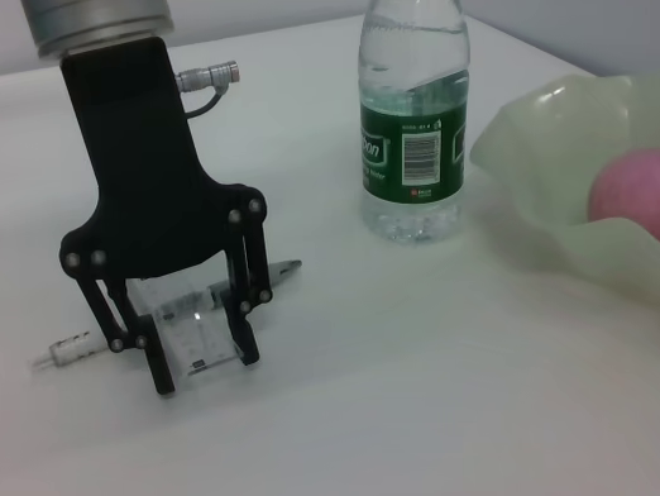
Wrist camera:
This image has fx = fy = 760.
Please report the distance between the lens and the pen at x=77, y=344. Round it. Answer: 37 centimetres
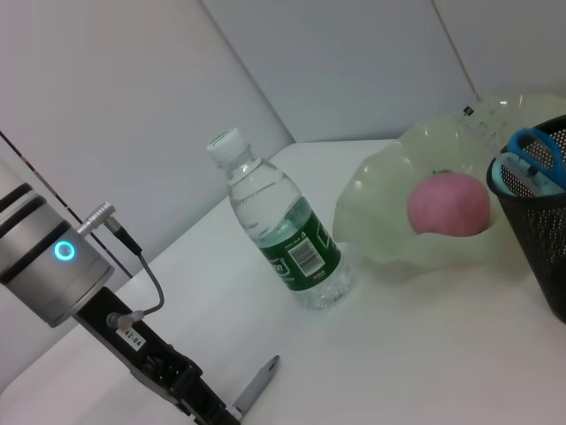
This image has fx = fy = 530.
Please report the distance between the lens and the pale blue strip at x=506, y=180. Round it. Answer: 31 centimetres
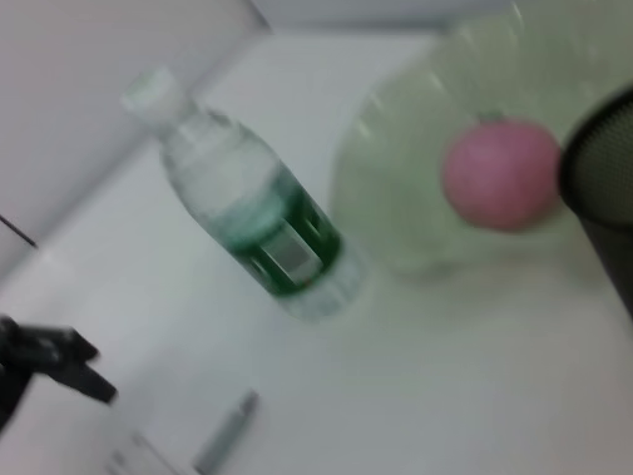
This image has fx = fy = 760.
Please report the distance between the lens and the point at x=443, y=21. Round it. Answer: 64 centimetres
